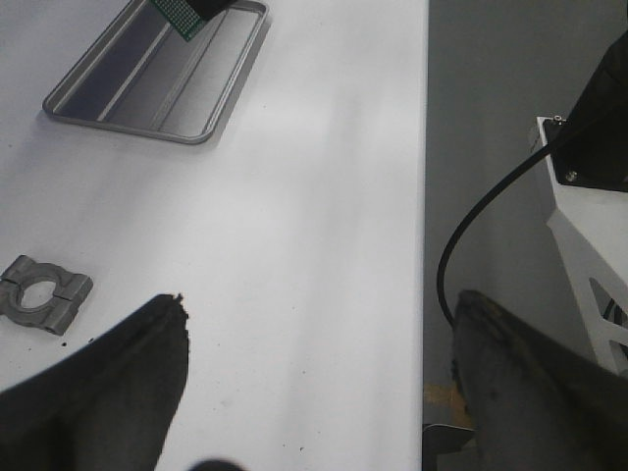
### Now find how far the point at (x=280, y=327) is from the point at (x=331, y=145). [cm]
Looks like 17.4cm.

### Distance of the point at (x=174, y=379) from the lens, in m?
The depth is 0.102m.

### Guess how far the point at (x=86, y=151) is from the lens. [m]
Depth: 0.391m.

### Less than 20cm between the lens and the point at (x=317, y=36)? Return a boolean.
False

